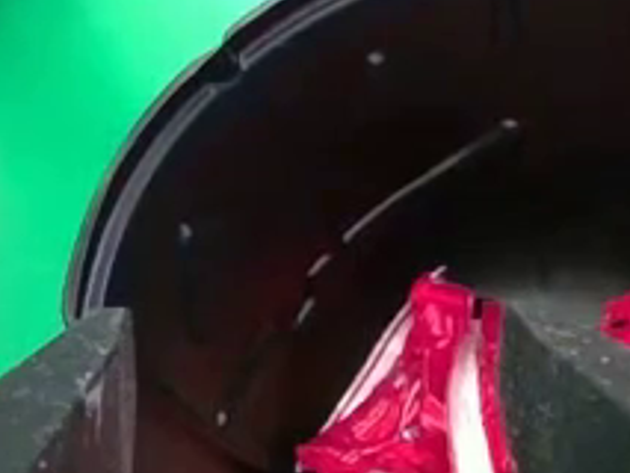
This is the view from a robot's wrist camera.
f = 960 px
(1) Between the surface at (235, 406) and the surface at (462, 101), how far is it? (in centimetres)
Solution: Around 10.0 centimetres.
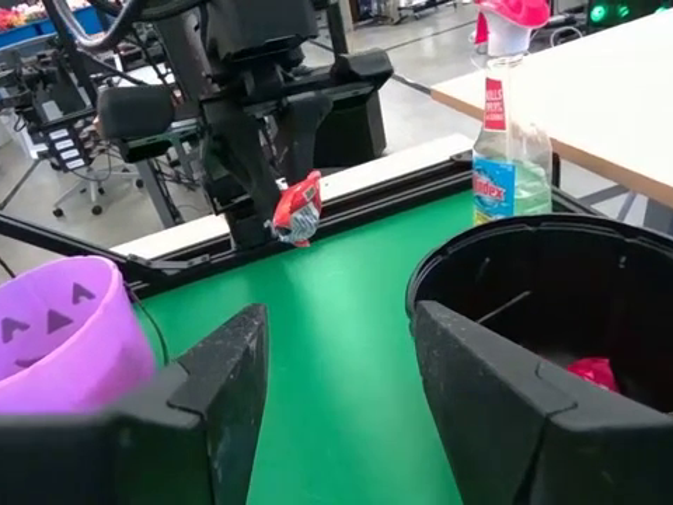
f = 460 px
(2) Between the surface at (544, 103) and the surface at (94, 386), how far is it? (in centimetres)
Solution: Around 82.3 centimetres.
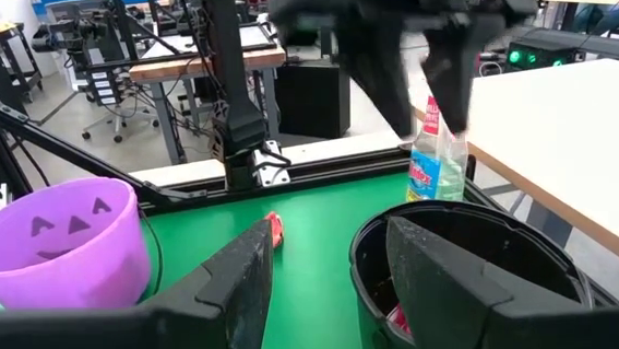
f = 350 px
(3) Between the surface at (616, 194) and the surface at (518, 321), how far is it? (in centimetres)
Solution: Around 66.9 centimetres.
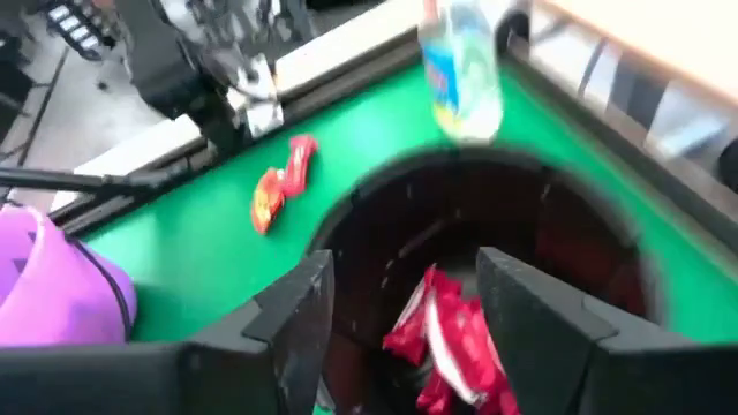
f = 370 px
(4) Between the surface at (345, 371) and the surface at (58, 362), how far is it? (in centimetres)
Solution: Around 19.2 centimetres.
